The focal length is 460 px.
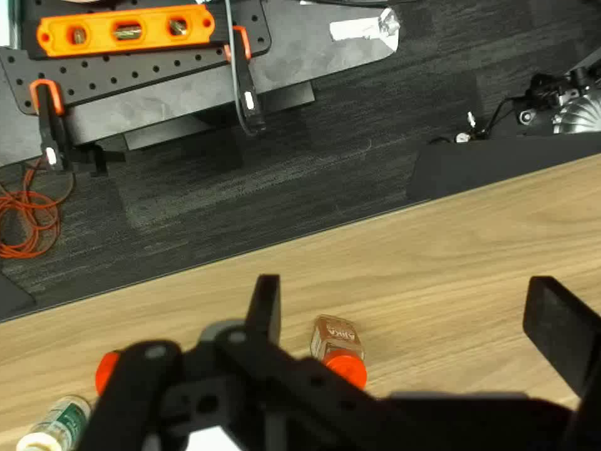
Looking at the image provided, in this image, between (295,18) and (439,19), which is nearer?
(295,18)

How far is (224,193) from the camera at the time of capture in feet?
5.034

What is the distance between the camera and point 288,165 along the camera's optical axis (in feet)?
5.006

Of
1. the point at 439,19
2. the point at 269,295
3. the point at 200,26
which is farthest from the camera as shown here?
the point at 439,19

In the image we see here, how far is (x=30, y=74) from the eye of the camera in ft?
1.707

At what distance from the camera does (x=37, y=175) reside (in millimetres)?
1531

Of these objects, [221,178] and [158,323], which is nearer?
[158,323]

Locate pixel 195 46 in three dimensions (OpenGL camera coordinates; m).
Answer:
(-0.116, 0.198, -0.516)

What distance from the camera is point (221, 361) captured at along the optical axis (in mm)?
109

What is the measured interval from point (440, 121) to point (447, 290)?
3.739 ft

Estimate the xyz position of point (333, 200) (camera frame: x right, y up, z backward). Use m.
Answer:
(0.114, 0.085, -1.547)

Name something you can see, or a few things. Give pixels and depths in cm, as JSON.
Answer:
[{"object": "table", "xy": [447, 269], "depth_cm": 52.0}, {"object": "red-lidded jar", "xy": [337, 340], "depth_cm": 44.3}]

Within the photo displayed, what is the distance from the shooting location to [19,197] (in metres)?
1.532

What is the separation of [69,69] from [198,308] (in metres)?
0.300

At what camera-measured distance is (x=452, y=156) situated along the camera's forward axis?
1.192m

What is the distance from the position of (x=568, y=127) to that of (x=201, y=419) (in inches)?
48.53

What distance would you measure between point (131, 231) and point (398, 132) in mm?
947

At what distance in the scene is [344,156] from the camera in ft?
5.018
